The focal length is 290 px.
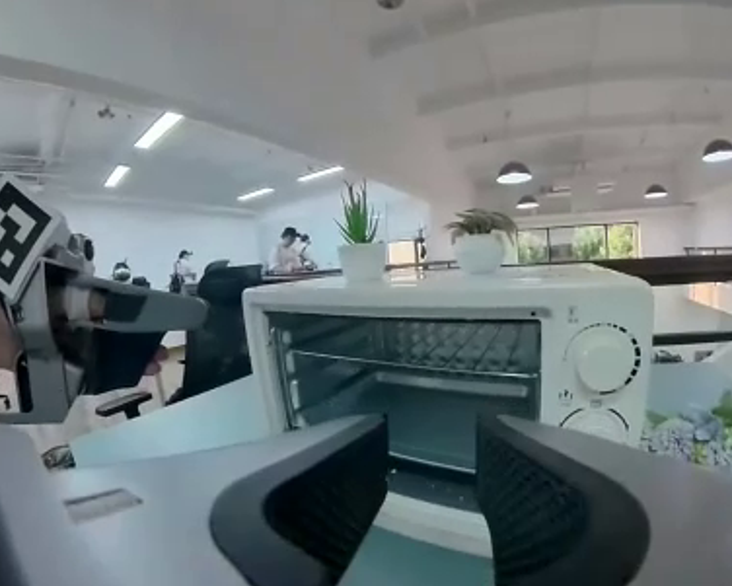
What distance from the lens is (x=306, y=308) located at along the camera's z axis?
31.2 cm

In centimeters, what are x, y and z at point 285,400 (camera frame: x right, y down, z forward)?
(-11.1, 14.3, 39.2)

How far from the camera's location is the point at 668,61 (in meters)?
1.76

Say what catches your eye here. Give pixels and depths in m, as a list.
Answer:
- oven (454,355): 0.491 m

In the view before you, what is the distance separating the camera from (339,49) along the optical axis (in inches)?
103.64

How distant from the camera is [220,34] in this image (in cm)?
165.1

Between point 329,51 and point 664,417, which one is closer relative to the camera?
point 664,417

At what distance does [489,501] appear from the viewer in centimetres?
9.2

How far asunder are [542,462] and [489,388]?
401mm

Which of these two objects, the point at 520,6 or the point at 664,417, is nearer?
the point at 664,417

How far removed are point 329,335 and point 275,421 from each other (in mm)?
145

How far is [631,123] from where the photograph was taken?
2.98 meters

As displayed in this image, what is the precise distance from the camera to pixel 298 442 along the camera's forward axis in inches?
3.45

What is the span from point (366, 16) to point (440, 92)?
1.62 m

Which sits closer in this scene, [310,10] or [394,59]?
[310,10]

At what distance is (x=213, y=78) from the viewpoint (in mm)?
1740

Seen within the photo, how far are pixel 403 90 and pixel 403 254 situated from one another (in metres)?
2.88

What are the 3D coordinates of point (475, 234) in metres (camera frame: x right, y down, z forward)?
(0.122, -0.066, 0.308)
